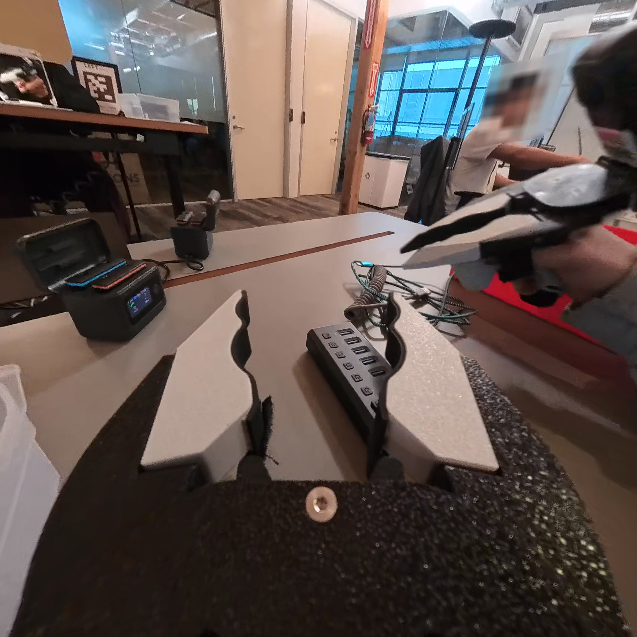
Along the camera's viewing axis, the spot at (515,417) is 7.0 centimetres out.
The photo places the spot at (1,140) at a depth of 96.5 centimetres.
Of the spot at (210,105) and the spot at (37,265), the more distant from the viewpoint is the spot at (210,105).
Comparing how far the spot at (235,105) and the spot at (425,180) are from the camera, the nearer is the spot at (425,180).
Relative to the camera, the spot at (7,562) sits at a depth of 7.7 centimetres.
